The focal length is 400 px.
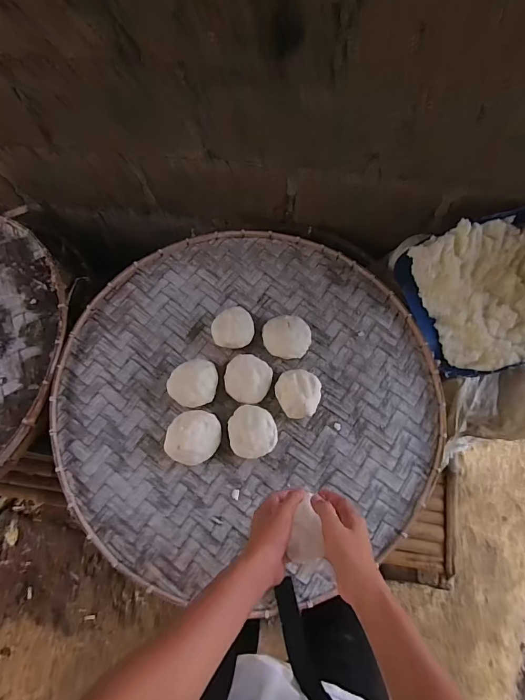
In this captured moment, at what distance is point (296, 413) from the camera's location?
2.355ft

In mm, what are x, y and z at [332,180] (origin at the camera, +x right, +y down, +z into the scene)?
(141, -340, 793)

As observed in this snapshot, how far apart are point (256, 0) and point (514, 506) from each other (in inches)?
58.39

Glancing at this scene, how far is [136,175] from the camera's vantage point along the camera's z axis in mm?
835

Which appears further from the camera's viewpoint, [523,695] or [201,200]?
[523,695]

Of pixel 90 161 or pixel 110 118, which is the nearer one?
pixel 110 118

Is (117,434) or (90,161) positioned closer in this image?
(117,434)

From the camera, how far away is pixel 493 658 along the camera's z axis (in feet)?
3.765

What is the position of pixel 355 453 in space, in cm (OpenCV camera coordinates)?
(16.8, 18.7, 71.5)

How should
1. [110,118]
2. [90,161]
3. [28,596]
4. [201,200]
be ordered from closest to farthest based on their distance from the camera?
[110,118], [90,161], [201,200], [28,596]

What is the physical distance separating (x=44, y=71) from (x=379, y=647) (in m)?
0.933

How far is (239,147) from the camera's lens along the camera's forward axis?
2.449 feet

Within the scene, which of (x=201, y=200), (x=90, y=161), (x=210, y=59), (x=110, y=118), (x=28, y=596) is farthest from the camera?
(x=28, y=596)

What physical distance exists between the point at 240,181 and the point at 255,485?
0.606 m

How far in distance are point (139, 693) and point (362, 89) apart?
2.644 feet

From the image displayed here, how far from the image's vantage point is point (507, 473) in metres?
1.305

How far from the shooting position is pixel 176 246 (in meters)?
0.877

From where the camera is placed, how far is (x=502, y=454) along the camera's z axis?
1.316 metres

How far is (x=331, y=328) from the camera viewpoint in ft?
2.672

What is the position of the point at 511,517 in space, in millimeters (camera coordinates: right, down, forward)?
(802, 540, 1273)

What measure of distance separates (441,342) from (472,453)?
723 millimetres

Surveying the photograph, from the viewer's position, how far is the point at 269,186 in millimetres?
829

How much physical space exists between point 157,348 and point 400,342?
0.489 meters
